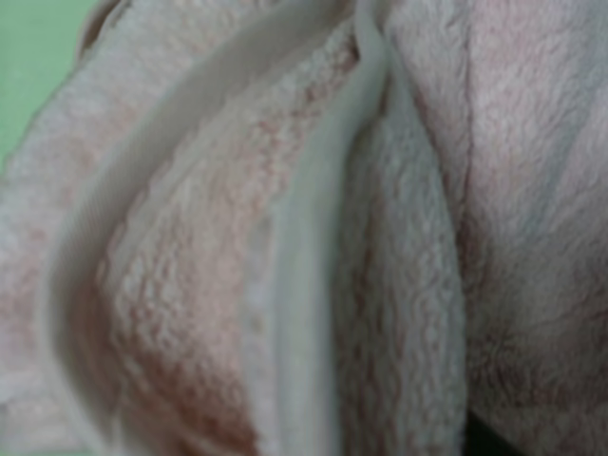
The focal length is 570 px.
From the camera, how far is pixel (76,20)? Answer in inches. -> 7.7
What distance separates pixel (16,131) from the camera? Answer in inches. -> 7.8
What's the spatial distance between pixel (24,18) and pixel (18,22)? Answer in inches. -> 0.1
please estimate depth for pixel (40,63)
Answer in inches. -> 7.7
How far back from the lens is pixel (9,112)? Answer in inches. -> 7.8
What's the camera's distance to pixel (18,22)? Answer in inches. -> 7.7
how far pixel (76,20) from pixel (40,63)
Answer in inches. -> 0.7
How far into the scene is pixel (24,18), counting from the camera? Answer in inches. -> 7.7
